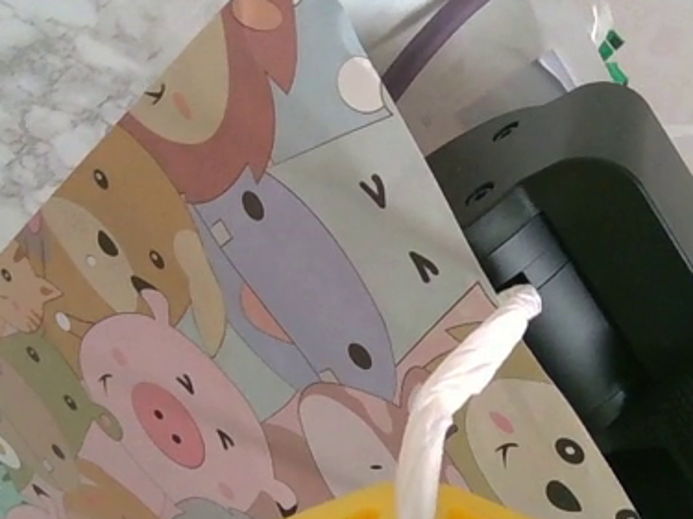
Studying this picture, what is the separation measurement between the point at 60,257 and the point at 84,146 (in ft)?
0.75

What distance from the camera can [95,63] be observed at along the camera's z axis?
0.44m

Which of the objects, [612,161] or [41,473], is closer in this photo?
[612,161]

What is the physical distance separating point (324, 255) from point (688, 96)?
0.52 meters

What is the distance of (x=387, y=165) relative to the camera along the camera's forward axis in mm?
133

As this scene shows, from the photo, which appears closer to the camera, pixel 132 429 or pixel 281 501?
pixel 281 501

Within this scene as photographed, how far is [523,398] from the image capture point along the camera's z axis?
0.12 metres

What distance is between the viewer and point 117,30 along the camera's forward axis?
463mm

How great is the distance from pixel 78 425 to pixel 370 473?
11.0cm

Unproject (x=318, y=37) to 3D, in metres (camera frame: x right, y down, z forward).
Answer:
(-0.005, -0.040, 0.133)

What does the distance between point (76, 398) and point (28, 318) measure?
28mm

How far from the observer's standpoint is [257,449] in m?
0.18

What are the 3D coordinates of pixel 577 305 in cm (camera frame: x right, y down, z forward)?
(4.3, 0.9, 13.1)

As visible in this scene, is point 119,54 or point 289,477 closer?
point 289,477

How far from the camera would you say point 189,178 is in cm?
16.2

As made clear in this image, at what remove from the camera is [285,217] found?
0.494ft

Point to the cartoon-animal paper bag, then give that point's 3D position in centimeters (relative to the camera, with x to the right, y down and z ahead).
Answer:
(169,410), at (-4.8, 4.1, 19.9)

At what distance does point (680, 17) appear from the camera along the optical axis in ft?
1.83
